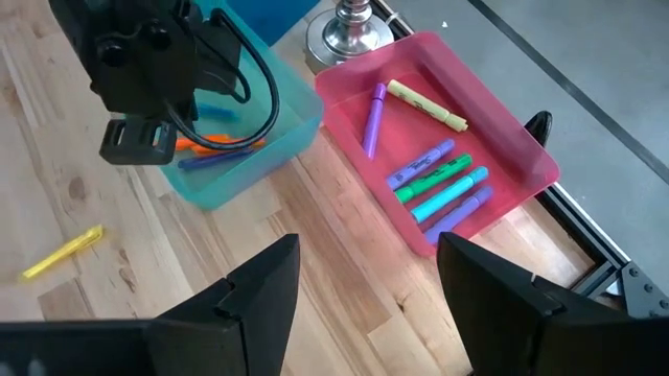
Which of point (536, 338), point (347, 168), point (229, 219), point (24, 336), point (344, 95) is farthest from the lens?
point (344, 95)

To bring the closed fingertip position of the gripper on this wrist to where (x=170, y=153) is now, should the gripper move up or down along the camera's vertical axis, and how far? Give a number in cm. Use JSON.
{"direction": "up", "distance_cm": 4.9}

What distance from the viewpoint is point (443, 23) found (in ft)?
5.730

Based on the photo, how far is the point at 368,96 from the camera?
47.4 cm

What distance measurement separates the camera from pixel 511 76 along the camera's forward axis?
162.0cm

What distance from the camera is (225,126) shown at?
439mm

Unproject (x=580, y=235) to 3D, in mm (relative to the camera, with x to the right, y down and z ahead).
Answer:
(286, 56, 400)

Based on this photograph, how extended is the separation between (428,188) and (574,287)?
0.635 ft

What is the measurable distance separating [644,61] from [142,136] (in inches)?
91.53

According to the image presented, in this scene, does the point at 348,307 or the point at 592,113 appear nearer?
the point at 348,307

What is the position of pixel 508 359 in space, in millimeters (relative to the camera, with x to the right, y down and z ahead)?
(35, 36, 70)

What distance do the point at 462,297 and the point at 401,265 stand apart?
30.2cm

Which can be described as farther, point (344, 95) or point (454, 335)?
point (344, 95)

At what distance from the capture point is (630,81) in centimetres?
165.6

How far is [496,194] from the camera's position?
421 millimetres

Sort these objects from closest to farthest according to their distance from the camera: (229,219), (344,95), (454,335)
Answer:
(454,335) < (229,219) < (344,95)

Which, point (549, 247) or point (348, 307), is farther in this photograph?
point (549, 247)

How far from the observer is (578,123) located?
153.0cm

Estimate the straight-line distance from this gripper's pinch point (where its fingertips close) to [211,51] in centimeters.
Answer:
25.1

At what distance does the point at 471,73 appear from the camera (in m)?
0.429

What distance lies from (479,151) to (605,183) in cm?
134.3

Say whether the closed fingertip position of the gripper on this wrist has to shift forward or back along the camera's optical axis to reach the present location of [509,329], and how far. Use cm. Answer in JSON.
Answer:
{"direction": "back", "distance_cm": 4.1}

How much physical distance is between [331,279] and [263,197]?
125mm

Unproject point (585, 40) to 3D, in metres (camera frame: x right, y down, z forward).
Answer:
(1.286, -0.777, 1.756)

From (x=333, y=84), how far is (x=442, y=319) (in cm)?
30.5

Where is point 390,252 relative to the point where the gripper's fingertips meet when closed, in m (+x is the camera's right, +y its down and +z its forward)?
(0.047, 0.055, 0.279)

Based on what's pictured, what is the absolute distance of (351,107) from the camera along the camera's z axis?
46.5 cm
